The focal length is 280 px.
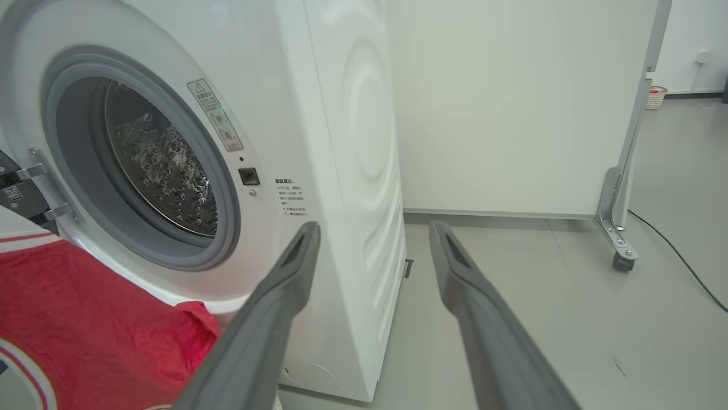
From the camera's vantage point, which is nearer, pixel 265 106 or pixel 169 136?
pixel 265 106

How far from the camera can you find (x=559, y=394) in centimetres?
5.3

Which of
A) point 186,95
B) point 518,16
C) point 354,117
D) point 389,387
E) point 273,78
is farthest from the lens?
point 518,16

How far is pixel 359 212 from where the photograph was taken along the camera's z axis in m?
0.436

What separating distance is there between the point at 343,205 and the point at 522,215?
0.823 m

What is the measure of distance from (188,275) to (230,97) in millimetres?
355

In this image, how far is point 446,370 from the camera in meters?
0.602

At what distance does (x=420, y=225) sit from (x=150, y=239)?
2.854 feet

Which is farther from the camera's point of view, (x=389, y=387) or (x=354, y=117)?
(x=389, y=387)

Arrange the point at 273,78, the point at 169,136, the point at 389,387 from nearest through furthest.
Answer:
the point at 273,78 → the point at 169,136 → the point at 389,387

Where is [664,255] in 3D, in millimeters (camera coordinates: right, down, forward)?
(925, 85, 782)

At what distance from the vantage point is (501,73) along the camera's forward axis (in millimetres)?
752

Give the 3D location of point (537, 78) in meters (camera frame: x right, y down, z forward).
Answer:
(0.491, -0.403, 0.734)

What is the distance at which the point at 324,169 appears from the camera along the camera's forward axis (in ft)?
1.036

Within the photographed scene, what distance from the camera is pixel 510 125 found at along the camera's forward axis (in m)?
0.812

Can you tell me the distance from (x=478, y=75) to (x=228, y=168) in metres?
0.744

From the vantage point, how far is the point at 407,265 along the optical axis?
925 millimetres

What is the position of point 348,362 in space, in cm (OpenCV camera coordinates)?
(-1.6, 23.3, 47.9)

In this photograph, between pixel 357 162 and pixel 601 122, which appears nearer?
pixel 357 162

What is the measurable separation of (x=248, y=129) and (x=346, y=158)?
0.430 feet

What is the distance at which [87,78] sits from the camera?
0.359m

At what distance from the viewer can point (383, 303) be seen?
2.003 ft
